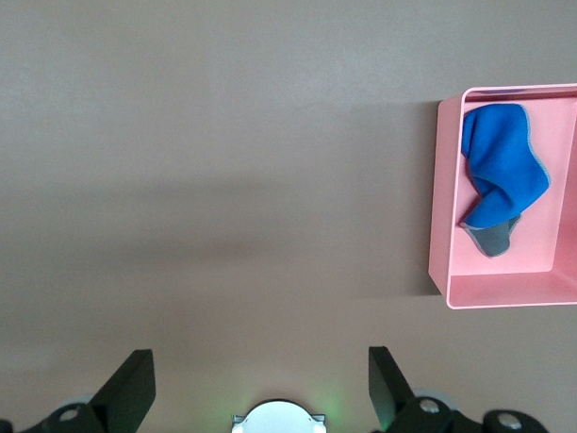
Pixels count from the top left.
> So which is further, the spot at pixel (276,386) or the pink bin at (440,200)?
That's the spot at pixel (276,386).
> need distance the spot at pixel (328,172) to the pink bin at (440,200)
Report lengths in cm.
Approximately 18.4 cm.
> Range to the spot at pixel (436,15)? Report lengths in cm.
I'd estimate 54.7 cm.
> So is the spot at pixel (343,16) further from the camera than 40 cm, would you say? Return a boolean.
True
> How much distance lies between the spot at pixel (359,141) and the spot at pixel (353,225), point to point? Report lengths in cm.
Looks like 14.3 cm.
